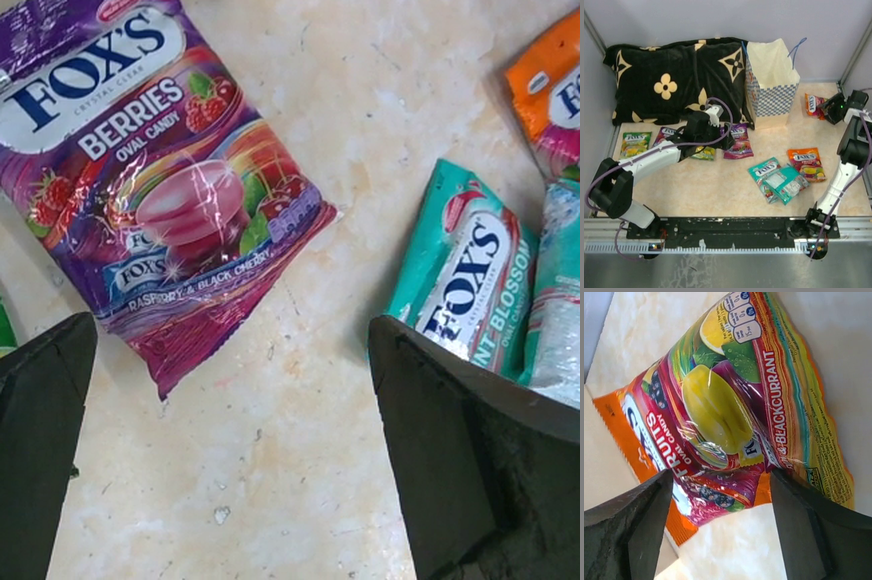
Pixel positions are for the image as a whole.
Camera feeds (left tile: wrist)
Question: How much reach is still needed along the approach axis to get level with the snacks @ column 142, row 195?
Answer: 3.6 inches

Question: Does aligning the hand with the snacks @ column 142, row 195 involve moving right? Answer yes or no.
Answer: no

